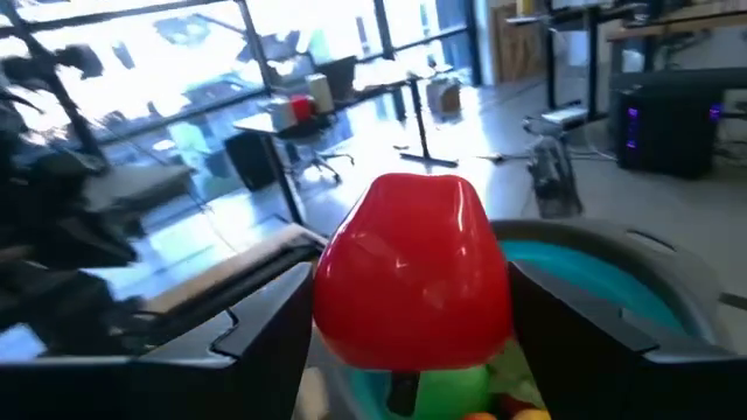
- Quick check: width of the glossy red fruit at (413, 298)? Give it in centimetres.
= 5.0
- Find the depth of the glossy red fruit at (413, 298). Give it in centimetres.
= 9.4
